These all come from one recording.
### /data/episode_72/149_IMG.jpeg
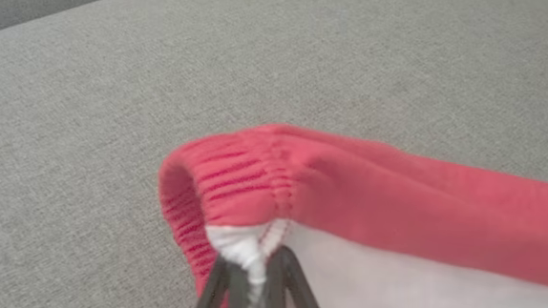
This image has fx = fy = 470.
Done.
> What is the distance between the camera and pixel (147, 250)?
7.7 inches
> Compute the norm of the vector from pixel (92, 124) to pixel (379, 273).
7.1 inches
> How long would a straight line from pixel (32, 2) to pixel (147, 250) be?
13.9 inches
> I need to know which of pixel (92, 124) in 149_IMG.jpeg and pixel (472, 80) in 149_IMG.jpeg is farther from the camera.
pixel (472, 80) in 149_IMG.jpeg
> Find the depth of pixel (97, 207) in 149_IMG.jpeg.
8.1 inches
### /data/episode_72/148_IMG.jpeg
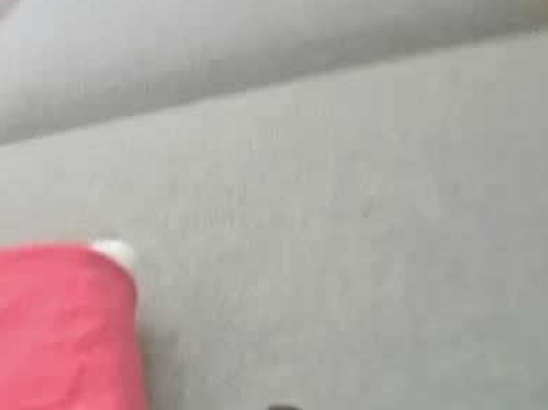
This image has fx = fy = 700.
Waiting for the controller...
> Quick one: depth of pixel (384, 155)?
11.8 inches
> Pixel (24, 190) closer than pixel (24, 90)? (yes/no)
yes
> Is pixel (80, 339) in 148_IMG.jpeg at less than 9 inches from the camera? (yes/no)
yes
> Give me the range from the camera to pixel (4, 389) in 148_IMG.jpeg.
6.5 inches
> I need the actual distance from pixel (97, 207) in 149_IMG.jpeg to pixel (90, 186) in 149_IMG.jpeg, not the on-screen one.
0.5 inches
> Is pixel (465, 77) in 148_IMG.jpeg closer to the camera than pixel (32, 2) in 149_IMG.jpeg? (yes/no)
yes
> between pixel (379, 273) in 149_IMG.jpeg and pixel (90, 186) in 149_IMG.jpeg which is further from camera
pixel (90, 186) in 149_IMG.jpeg
